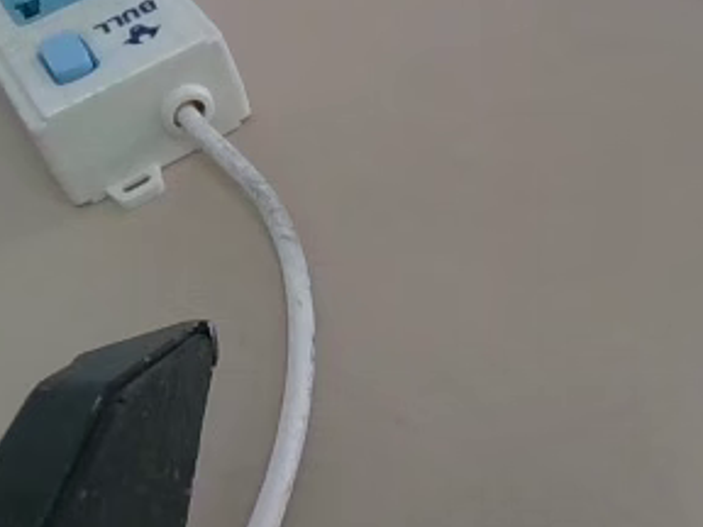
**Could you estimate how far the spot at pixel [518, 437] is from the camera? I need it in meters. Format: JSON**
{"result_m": 0.198}

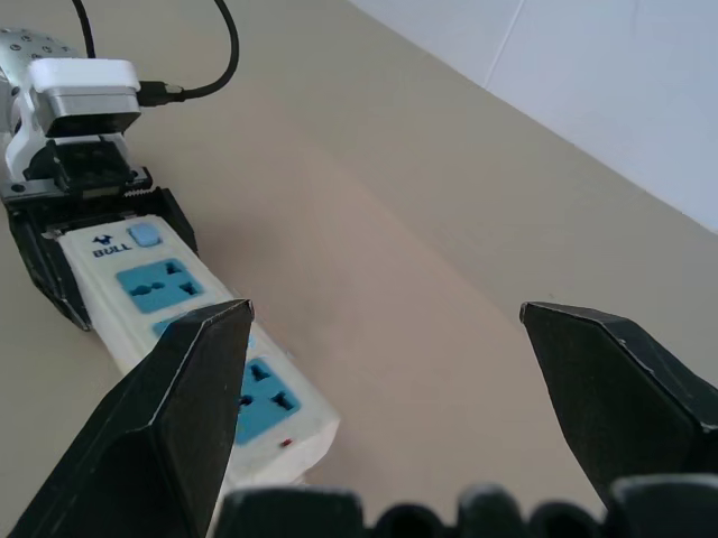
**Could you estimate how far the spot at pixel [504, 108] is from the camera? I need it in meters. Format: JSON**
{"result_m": 0.619}

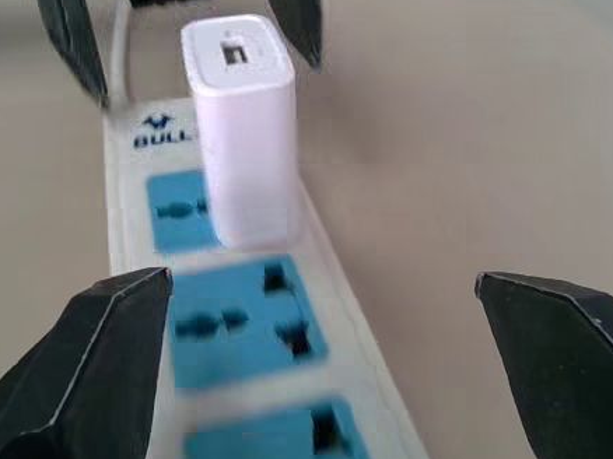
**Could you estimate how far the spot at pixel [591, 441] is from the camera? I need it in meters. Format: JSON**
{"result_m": 0.073}

